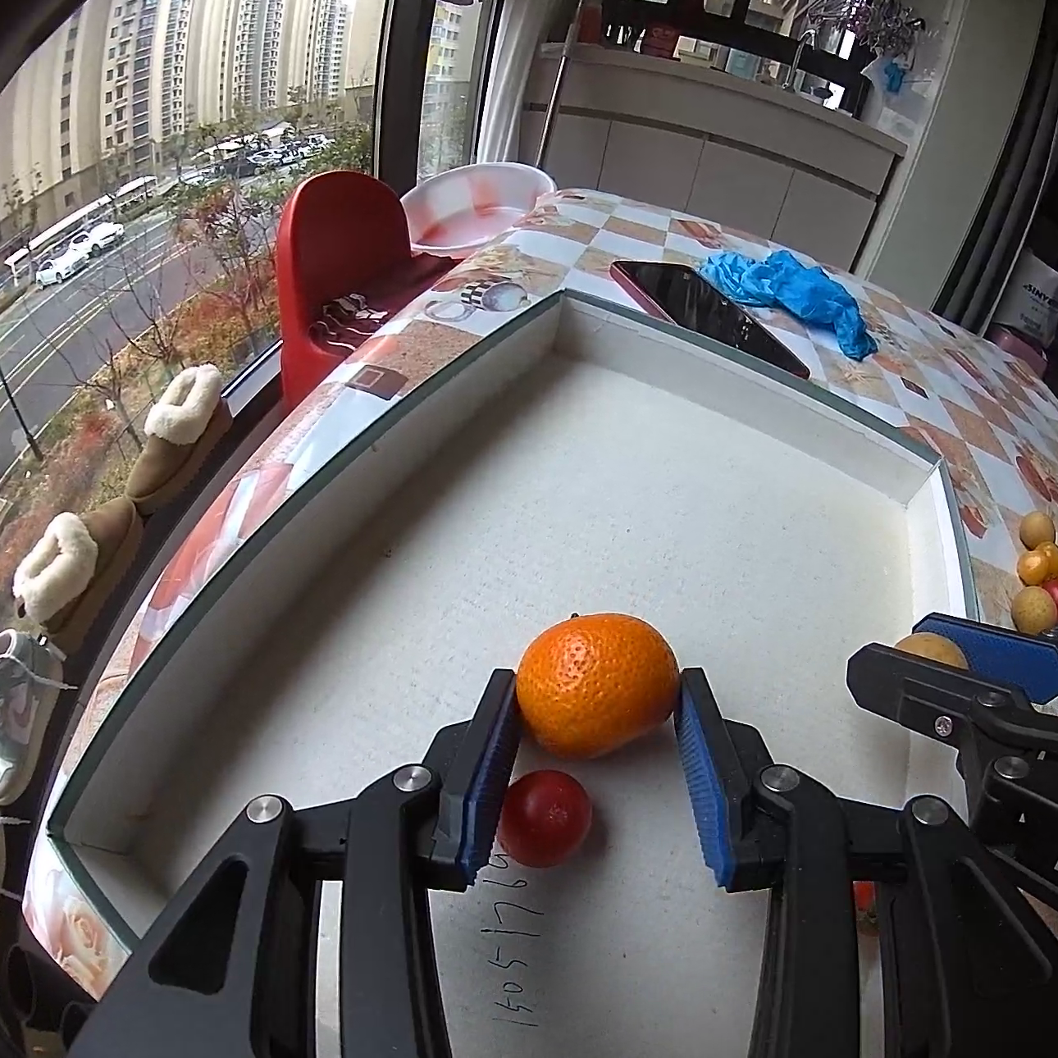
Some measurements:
Which edge should a side-to-side scan start from, left or right, if the small orange fruit @ <597, 678> is meant to come ahead of the tan fruit @ <925, 645>? left
Is it true or false that the tan fruit @ <925, 645> lies on the side of the red tomato @ <547, 808> opposite the right? false
